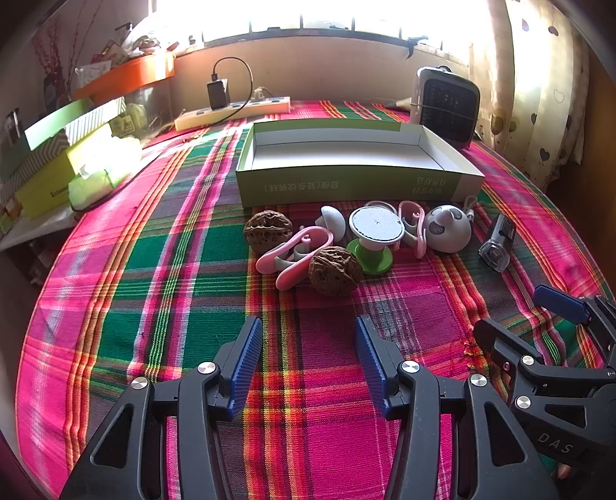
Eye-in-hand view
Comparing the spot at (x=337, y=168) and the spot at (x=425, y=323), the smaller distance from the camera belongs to the spot at (x=425, y=323).
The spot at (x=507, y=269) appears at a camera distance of 15.0 cm.
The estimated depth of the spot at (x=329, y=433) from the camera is 8.9 cm.
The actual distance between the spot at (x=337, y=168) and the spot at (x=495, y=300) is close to 15.7 cm.
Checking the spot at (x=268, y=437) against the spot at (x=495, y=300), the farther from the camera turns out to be the spot at (x=495, y=300).
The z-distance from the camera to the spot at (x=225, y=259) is 16.0 cm.
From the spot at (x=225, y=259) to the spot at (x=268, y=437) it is 11.8 cm.
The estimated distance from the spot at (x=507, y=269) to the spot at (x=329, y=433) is 18.7 cm.
